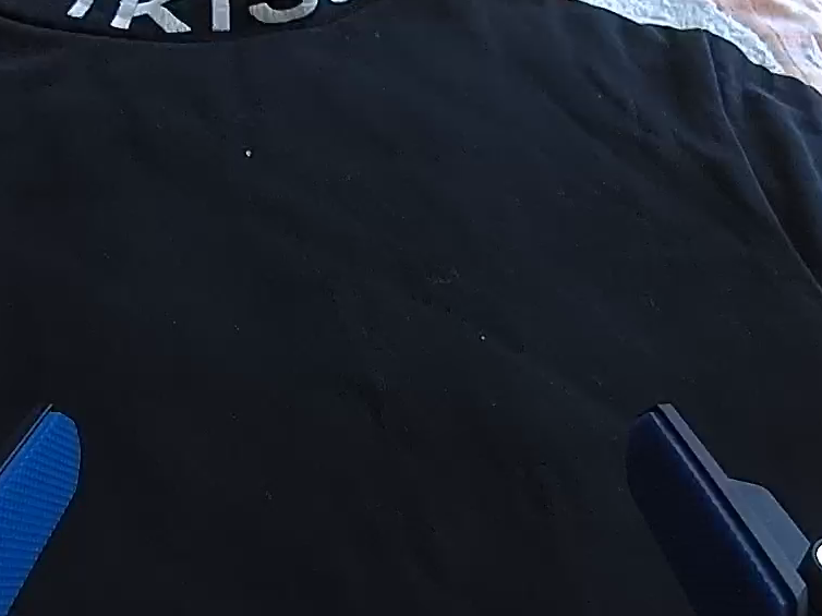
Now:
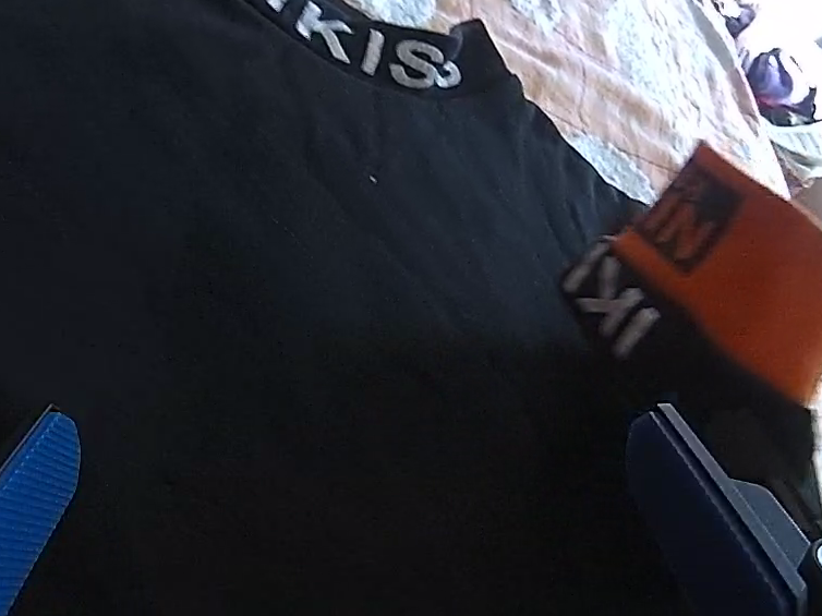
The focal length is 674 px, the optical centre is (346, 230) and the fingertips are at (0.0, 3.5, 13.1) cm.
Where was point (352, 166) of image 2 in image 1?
[206, 144]
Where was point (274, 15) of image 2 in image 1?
[80, 25]
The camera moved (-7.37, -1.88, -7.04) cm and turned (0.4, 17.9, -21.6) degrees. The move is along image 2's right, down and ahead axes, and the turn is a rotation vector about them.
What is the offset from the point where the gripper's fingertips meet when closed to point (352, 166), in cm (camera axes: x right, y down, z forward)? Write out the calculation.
In image 1: (206, 144)
Lens distortion: small
Corrected for the turn = (206, 144) rotated by (-0.4, -17.9, 21.6) degrees = (17, 46)
Parallax in x = 17 - 352 = -335 px
Pixels from centre = 17 - 346 = -329 px
Depth = (focal length * move right - pixels from centre * move ahead) / parallax = (674 * (-7.37) - (-329) * (-7.04)) / (-335) = (-4967.38 - 2316.16) / (-335) = -7283.54 / (-335) = 21.7 cm
Right of the camera = (x - centre x) * depth / focal length = (352 - 346) * 21.7 / 674 = 0.2 cm
Down from the camera = (y - centre y) * depth / focal length = (166 - 230) * 21.7 / 674 = -2.1 cm
From the fingertips = (right, down, depth) - fingertips = (0.2, -2.1, 21.7) - (0.0, 3.5, 13.1) = (0.2, -5.6, 8.6) cm
Between the fingers? no
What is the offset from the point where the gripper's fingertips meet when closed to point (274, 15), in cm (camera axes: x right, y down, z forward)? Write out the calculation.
In image 1: (80, 25)
Lens distortion: large, but it mostly cancels out here
Corrected for the turn = (80, 25) rotated by (-0.4, -17.9, 21.6) degrees = (-80, -147)
Parallax in x = -80 - 274 = -354 px
Pixels from centre = -80 - 346 = -426 px
Depth = (focal length * move right - pixels from centre * move ahead) / parallax = (674 * (-7.37) - (-426) * (-7.04)) / (-354) = (-4967.38 - 2999.04) / (-354) = -7966.42 / (-354) = 22.5 cm
Right of the camera: about -2.5 cm
Down from the camera: about -7.4 cm
From the fingertips = (right, down, depth) - fingertips = (-2.5, -7.4, 22.5) - (0.0, 3.5, 13.1) = (-2.5, -10.9, 9.4) cm
Between the fingers? no
